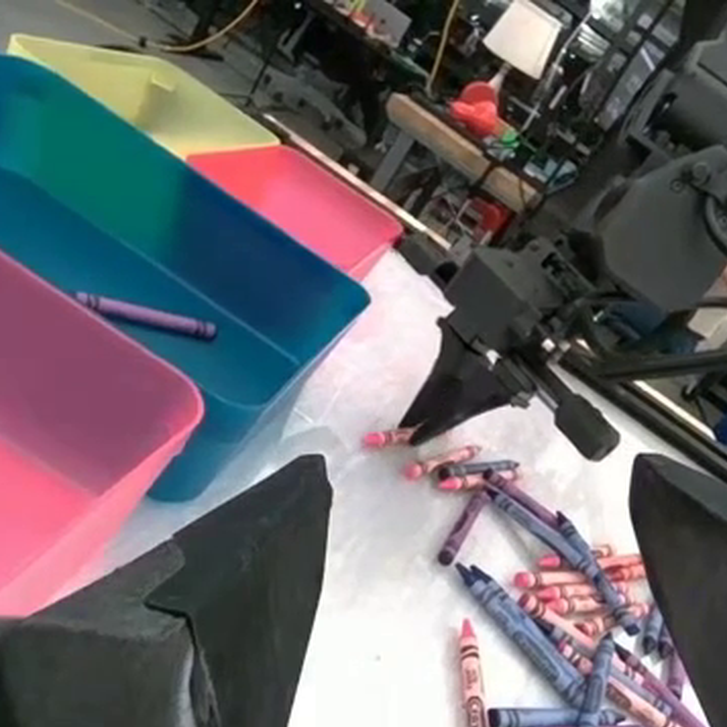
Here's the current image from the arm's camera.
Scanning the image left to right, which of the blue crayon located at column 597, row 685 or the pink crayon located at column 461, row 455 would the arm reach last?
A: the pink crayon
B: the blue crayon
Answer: B
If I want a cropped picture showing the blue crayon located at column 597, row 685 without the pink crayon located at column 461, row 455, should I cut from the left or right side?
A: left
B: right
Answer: A
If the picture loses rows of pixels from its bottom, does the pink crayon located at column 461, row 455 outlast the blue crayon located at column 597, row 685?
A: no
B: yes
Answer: B
